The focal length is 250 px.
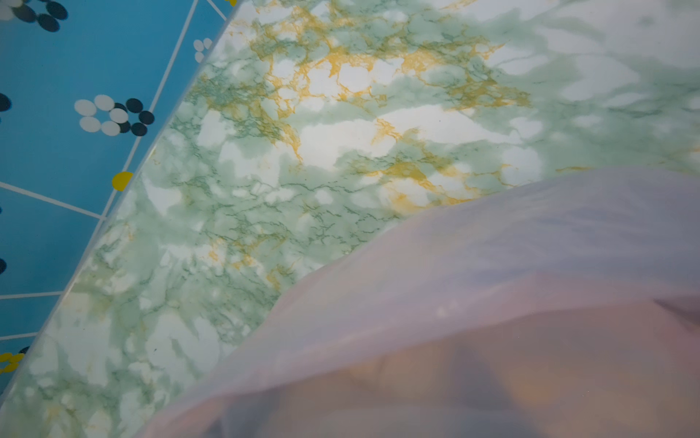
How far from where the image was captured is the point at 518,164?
174mm

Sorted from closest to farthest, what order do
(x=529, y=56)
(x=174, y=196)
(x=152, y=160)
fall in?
1. (x=529, y=56)
2. (x=174, y=196)
3. (x=152, y=160)

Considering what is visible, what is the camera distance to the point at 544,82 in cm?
18.2

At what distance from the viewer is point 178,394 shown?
20.8cm

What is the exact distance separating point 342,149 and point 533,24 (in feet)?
0.588

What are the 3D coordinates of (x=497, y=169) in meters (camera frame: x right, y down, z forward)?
(0.093, -0.029, 0.178)

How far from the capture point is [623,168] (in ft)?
0.491

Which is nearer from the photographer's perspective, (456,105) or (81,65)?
(456,105)

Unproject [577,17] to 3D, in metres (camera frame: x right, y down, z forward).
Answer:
(0.159, -0.140, 0.187)

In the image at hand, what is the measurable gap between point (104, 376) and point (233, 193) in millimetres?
202

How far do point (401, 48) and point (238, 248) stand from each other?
0.228 metres

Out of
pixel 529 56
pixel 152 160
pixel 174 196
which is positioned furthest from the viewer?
pixel 152 160

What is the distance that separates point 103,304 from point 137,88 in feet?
0.832

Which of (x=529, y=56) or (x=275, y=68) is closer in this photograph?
(x=529, y=56)

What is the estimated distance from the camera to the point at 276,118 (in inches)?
9.82

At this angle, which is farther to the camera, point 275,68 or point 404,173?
point 275,68

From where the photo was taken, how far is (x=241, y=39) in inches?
11.58

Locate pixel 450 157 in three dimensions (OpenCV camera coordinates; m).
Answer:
(0.063, -0.039, 0.189)

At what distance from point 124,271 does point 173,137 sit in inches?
5.81

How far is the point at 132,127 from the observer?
33.3 cm

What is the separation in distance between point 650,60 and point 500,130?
0.103 m

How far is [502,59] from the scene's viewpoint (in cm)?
19.6

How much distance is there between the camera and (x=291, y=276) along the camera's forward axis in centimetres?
20.4
